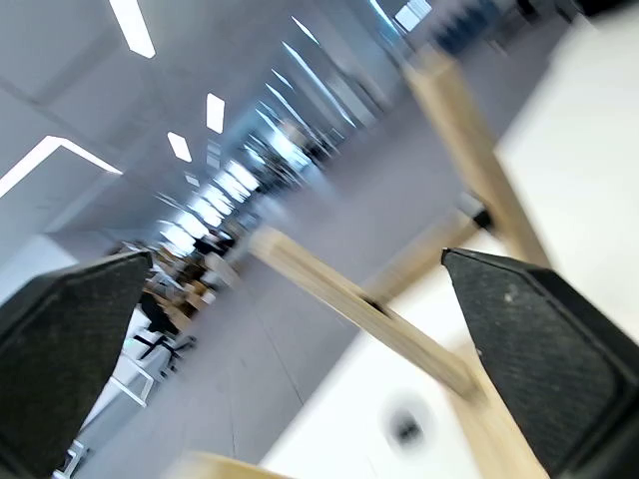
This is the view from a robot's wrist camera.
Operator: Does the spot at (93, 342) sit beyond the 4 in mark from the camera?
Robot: No
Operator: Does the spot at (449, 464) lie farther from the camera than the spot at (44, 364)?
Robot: Yes
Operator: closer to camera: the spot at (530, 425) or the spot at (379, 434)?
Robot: The spot at (530, 425)
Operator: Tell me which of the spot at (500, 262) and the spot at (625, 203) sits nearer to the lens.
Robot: The spot at (500, 262)
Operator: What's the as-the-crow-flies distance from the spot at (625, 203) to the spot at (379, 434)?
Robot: 12.5 in
